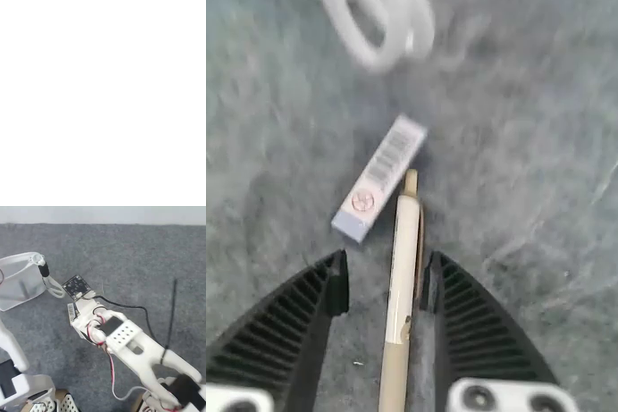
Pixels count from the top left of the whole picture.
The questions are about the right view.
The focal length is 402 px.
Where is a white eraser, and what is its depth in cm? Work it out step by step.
Position in the image: (379, 179)
Edges: (345, 234), (415, 122)
Apparent span = √((415 - 345)² + (234 - 122)²) = 132 px
Physical span ≈ 6.1 cm
Distance = focal length × physical span / apparent span = 402 × 6.1 / 132 = 18.6 cm
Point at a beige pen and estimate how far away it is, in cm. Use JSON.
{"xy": [400, 269], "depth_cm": 17.2}
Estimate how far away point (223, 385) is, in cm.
7.7
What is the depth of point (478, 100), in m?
0.205
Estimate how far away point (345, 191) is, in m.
0.196
